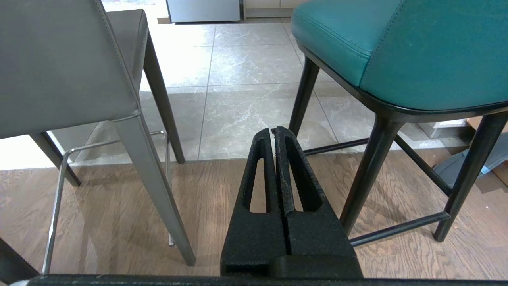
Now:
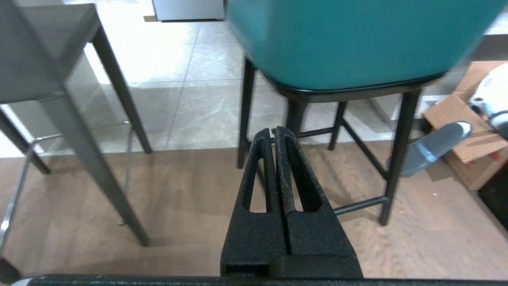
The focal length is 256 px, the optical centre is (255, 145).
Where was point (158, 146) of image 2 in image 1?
[190, 156]
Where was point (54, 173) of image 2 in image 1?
[85, 185]
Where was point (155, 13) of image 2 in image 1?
[169, 15]
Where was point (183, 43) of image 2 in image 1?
[200, 46]
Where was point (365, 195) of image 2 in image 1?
[413, 208]
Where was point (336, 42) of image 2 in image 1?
[473, 60]
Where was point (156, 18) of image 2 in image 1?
[171, 20]
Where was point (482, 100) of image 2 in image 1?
out of view
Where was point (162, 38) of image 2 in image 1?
[178, 41]
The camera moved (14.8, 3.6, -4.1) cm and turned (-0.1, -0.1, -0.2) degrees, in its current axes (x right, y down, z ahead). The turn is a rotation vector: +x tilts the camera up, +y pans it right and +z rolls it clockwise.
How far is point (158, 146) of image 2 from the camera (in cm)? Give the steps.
In image 1: (190, 156)
Lens distortion: small
Without the rotation = (190, 156) rotated by (0.1, 0.1, 0.2) degrees = (190, 155)
Disparity in x = 190 - 158 = 32 px
Pixels from centre = 190 - 255 = -65 px
Depth = (focal length · move right - pixels from centre · move ahead) / disparity = (256 · 14.8 - (-65) · (-4.1)) / 32 = (3788.8 - 266.5) / 32 = 3522.3 / 32 = 110.1 cm
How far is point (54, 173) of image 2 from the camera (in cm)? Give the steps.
In image 1: (85, 185)
Lens distortion: small
Without the rotation = (85, 185) rotated by (0.1, 0.1, 0.2) degrees = (86, 184)
Disparity in x = 86 - 54 = 32 px
Pixels from centre = 86 - 255 = -169 px
Depth = (focal length · move right - pixels from centre · move ahead) / disparity = (256 · 14.8 - (-169) · (-4.1)) / 32 = (3788.8 - 692.9) / 32 = 3095.9 / 32 = 96.7 cm
